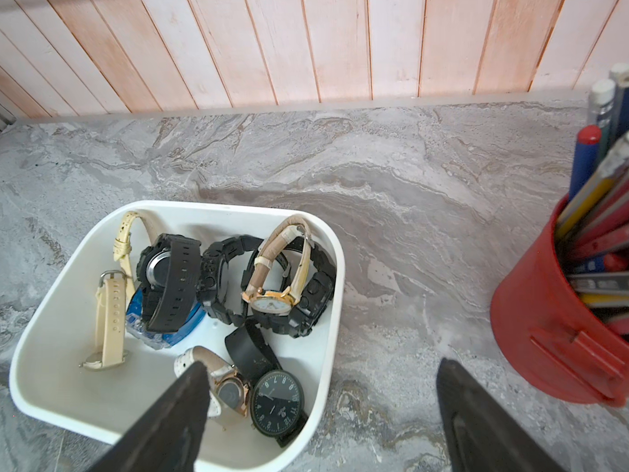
how about the black watch at <276, 400>, up or down from the gripper axis in the gripper cam?
Answer:
down
the red cup at <561, 348> less than 0.1 meters from the end effector fingertips
Answer:
no
How far do I shift left or right to line up with the black watch at <276, 400>? Give it in m. Roughly is fine.
Answer:
left 0.04 meters
